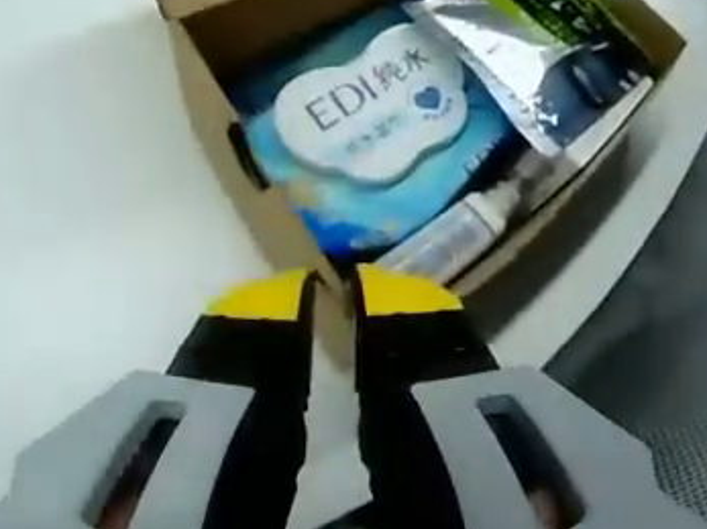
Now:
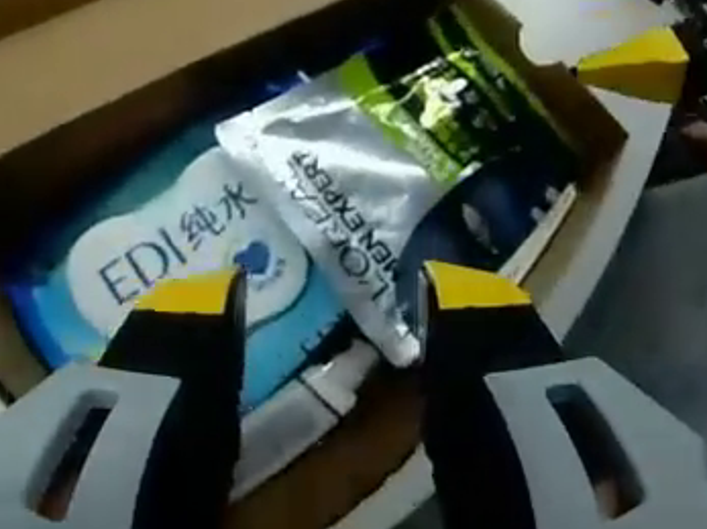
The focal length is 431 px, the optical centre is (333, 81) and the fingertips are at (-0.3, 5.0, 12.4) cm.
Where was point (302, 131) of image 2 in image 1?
[459, 13]
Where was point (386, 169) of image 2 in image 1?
[519, 41]
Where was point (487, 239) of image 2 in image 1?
[593, 91]
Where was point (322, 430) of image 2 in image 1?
[485, 243]
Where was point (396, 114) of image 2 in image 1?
[521, 12]
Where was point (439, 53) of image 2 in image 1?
out of view
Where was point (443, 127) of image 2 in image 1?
[553, 23]
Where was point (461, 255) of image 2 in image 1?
[576, 97]
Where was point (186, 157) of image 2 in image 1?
[372, 30]
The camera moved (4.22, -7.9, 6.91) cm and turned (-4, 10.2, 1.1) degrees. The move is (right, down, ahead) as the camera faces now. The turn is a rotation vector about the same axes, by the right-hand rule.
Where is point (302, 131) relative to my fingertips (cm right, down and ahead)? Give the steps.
Same point in image 1: (459, 13)
Lens distortion: small
Corrected for the turn = (459, 13) rotated by (4, -10.2, -1.1) degrees = (379, -17)
Disparity in y = -17 - 131 = -148 px
Pixels from centre = -17 - 81 = -98 px
Depth = (focal length * move down - pixels from centre * move ahead) / disparity = (431 * (-7.9) - (-98) * 6.91) / (-148) = (-3404.9 - (-677.18)) / (-148) = -2727.72 / (-148) = 18.4 cm
Right of the camera = (x - centre x) * depth / focal length = (302 - 333) * 18.4 / 431 = -1.3 cm
Down from the camera = (y - centre y) * depth / focal length = (131 - 81) * 18.4 / 431 = 2.1 cm
Offset = (right, down, depth) - fingertips = (-1.3, 2.1, 18.4) - (-0.3, 5.0, 12.4) = (-1.0, -2.9, 6.0) cm
Would the fingertips close on that exact spot? no
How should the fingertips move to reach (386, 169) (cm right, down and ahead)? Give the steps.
Same point in image 1: (519, 41)
Lens distortion: small
Corrected for the turn = (519, 41) rotated by (4, -10.2, -1.1) degrees = (434, 11)
Disparity in y = 11 - 169 = -158 px
Pixels from centre = 11 - 81 = -70 px
Depth = (focal length * move down - pixels from centre * move ahead) / disparity = (431 * (-7.9) - (-70) * 6.91) / (-158) = (-3404.9 - (-483.7)) / (-158) = -2921.2 / (-158) = 18.5 cm
Right of the camera = (x - centre x) * depth / focal length = (386 - 333) * 18.5 / 431 = 2.3 cm
Down from the camera = (y - centre y) * depth / focal length = (169 - 81) * 18.5 / 431 = 3.8 cm
Offset = (right, down, depth) - fingertips = (2.3, 3.8, 18.5) - (-0.3, 5.0, 12.4) = (2.6, -1.2, 6.1) cm
Would the fingertips close on that exact spot? no
